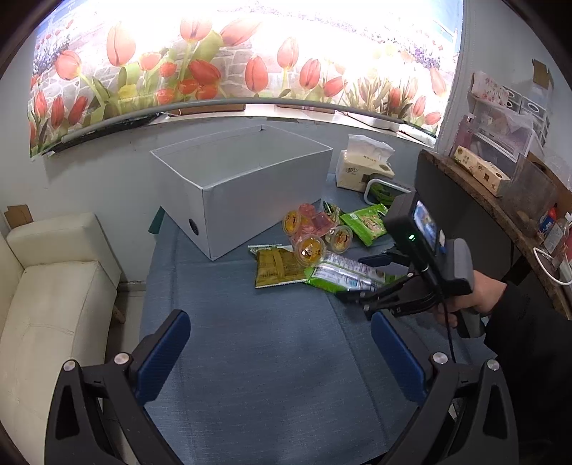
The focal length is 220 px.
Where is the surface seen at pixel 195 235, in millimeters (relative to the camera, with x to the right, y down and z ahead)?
(-127, -17, 307)

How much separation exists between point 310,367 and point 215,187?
0.23 meters

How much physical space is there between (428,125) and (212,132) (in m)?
0.80

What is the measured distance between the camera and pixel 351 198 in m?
0.50

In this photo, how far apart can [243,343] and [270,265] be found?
0.363 feet

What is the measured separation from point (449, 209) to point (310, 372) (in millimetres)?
1235

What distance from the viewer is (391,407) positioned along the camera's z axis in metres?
0.18

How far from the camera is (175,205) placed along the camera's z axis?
316 mm

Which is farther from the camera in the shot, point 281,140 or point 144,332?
point 281,140

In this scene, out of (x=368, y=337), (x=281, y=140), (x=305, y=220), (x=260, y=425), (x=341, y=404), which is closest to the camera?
(x=260, y=425)

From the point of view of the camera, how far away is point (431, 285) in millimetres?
181

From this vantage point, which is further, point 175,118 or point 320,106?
point 320,106

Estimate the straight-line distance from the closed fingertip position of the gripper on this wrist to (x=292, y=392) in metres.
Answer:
0.14

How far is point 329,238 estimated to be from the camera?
34.4 cm

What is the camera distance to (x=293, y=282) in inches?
11.61

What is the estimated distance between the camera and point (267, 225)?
0.37 meters

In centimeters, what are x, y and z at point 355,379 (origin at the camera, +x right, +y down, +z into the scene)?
(8.5, 15.3, 21.0)

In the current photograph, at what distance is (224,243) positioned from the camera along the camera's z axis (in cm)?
31.0

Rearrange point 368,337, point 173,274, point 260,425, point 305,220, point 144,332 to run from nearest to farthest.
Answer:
point 260,425 < point 144,332 < point 368,337 < point 173,274 < point 305,220

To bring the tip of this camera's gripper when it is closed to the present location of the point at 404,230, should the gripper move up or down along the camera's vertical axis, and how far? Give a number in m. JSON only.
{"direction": "up", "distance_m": 0.050}

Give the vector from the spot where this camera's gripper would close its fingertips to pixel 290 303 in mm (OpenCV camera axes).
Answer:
(11, 39, 148)

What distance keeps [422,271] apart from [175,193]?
1.085 ft

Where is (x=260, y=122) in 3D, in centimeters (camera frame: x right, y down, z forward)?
(-6.1, -34.3, 53.8)

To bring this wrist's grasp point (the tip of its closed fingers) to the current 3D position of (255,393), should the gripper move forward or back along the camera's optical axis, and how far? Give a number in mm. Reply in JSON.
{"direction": "forward", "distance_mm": 61}

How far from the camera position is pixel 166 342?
8.0 cm

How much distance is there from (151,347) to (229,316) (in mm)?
190

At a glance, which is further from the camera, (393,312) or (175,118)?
(175,118)
